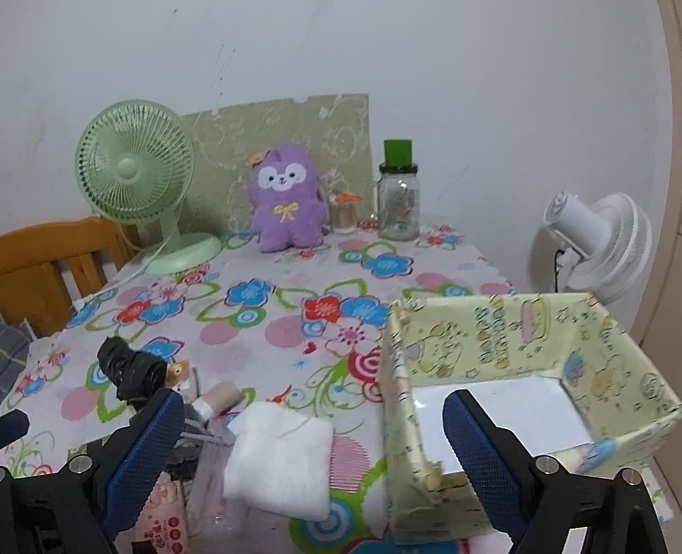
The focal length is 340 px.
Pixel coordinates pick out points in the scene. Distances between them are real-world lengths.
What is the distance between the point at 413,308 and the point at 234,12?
2.271 feet

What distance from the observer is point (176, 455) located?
0.206 metres

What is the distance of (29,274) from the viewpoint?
0.674 m

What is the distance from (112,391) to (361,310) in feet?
1.042

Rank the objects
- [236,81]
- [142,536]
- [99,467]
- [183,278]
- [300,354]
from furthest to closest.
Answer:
[236,81], [183,278], [300,354], [142,536], [99,467]

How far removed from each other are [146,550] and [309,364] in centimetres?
24.0

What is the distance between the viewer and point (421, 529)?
0.474 feet

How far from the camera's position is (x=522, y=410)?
0.257 m

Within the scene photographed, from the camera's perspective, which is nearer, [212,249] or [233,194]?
[212,249]

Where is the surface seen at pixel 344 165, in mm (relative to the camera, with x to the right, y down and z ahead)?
(10, -238, 705)

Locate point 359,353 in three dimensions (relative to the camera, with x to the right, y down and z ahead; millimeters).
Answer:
(20, 81, 357)

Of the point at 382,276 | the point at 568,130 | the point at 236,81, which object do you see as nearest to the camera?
the point at 382,276

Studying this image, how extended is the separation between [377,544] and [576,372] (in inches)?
8.89

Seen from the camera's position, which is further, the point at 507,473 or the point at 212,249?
the point at 212,249

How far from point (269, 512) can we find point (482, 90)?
0.828m

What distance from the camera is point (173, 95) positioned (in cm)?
59.3

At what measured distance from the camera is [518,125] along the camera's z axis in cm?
67.9

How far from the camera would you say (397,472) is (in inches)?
6.27

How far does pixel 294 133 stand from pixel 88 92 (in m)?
0.515

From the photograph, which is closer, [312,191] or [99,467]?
[99,467]

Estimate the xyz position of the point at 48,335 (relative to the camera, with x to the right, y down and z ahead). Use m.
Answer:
(-0.913, 0.169, 0.764)

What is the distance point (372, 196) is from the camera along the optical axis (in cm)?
74.0

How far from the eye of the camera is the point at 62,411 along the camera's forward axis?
0.868ft
